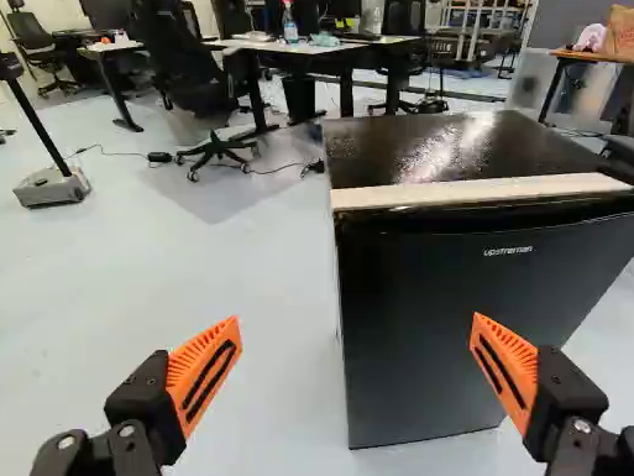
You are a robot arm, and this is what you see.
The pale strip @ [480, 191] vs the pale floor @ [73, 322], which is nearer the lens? the pale strip
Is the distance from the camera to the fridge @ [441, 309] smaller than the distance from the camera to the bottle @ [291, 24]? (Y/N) Y
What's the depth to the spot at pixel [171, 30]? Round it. about 1.7 meters
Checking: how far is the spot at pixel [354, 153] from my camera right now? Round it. about 0.5 meters
